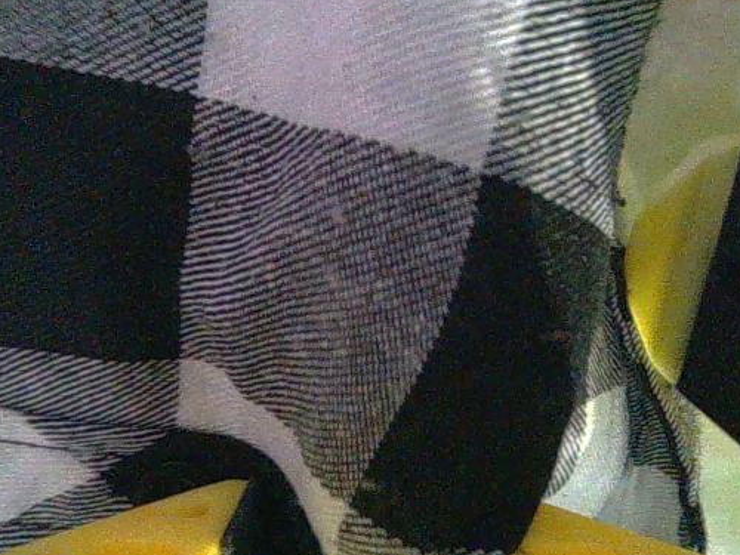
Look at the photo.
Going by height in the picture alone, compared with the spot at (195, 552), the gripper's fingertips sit higher.
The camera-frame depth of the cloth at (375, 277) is 8 centimeters.
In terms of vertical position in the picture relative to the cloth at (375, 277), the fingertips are further down.
